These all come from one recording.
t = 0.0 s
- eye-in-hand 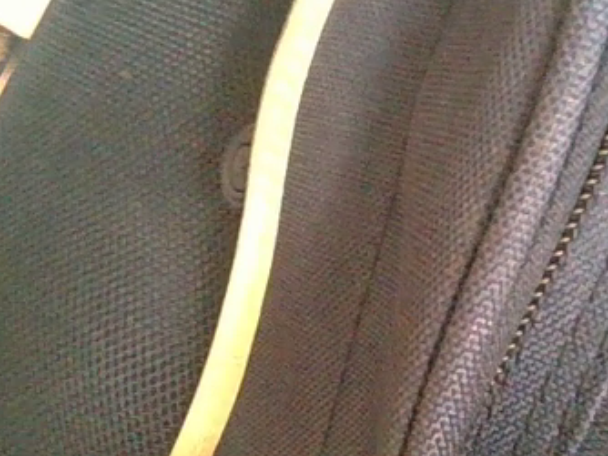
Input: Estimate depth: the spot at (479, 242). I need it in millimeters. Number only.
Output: 82
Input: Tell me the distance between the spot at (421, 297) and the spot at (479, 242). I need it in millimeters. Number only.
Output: 9
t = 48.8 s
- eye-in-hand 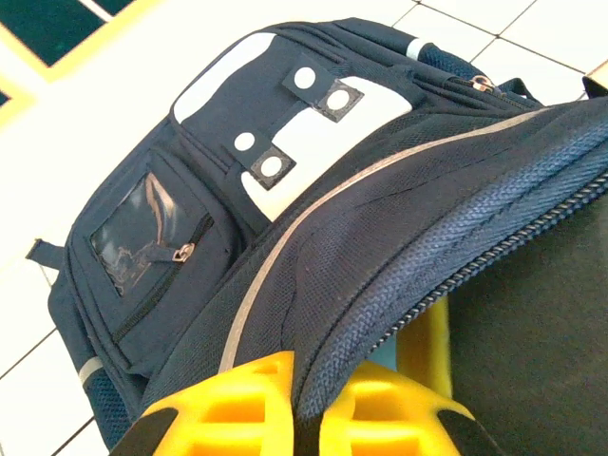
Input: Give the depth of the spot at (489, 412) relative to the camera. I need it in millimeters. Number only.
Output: 74
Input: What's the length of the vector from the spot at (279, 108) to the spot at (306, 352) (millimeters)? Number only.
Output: 218
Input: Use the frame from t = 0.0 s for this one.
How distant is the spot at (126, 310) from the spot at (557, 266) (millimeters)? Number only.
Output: 86
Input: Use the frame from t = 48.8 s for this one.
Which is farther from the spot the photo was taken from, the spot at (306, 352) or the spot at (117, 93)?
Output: spot at (117, 93)
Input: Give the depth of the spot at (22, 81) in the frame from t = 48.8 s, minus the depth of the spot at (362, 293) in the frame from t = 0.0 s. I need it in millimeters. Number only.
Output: 224
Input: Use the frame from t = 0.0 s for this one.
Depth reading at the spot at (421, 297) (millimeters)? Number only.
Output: 84
